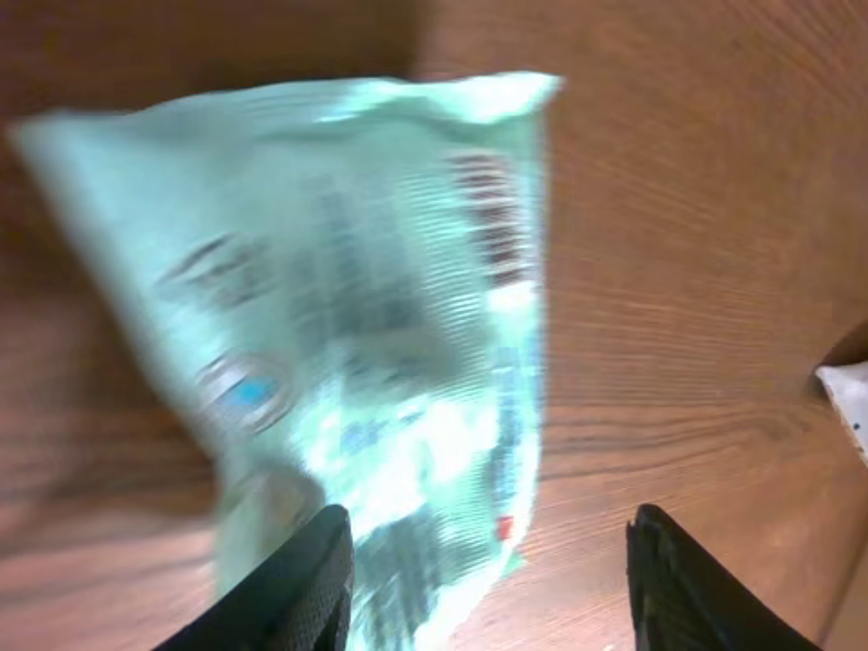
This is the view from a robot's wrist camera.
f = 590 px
* **gripper tip distance to the packet at (301, 217):** 6 cm.
